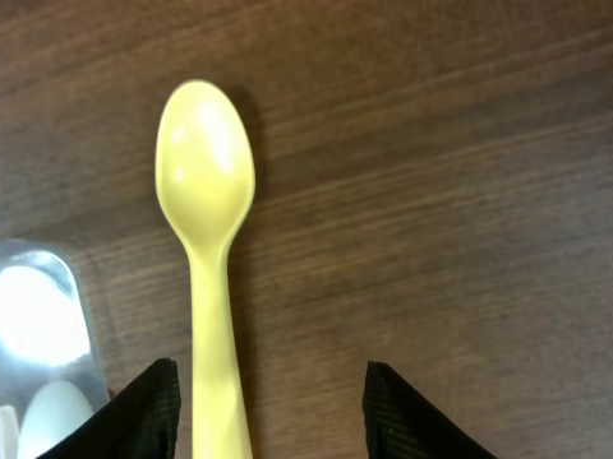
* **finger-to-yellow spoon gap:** 7 centimetres
